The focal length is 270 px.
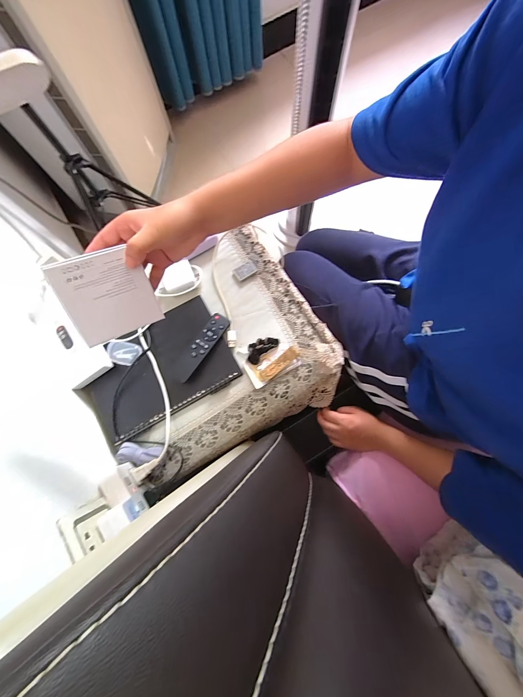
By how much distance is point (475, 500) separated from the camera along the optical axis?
0.976 ft

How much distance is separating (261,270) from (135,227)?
29.4cm

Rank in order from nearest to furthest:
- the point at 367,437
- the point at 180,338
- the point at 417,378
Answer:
the point at 417,378, the point at 367,437, the point at 180,338

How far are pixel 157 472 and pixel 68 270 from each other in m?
0.338

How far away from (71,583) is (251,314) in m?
0.429

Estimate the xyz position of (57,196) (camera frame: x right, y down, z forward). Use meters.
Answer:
(-0.757, -0.564, 0.989)

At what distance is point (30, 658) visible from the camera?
0.376 ft

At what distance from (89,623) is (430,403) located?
1.371ft

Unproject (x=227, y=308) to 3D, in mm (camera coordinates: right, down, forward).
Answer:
(-68, -80, 530)

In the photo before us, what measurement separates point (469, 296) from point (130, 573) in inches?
13.64

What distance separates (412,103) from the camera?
24.3cm

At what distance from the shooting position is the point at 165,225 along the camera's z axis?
28.0 centimetres

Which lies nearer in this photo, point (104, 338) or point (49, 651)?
point (49, 651)

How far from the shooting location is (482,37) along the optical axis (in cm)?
19.1

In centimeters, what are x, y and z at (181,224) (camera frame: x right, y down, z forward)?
(-8.8, -13.6, 29.1)

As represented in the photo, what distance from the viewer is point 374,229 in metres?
0.617

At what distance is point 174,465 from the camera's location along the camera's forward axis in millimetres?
463

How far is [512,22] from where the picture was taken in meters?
0.172

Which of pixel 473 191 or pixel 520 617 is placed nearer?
pixel 473 191

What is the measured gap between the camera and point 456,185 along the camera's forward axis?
249 mm

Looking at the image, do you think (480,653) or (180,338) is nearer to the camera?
(480,653)

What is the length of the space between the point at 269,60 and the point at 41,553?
1934mm

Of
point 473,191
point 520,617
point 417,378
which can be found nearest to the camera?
point 473,191
